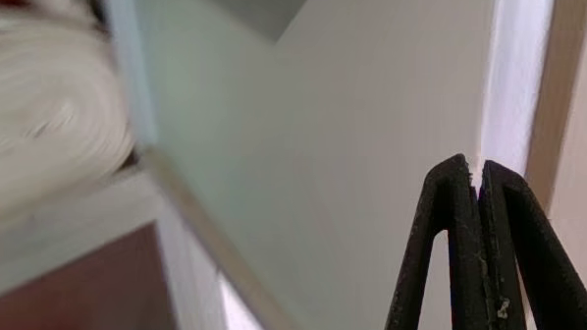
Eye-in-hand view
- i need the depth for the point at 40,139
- Close to 77.1 cm.
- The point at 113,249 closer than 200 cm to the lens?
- Yes
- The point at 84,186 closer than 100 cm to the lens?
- Yes
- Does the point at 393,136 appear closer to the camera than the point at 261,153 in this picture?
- Yes
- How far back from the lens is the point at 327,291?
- The point at 327,291 sits about 50.7 cm away.
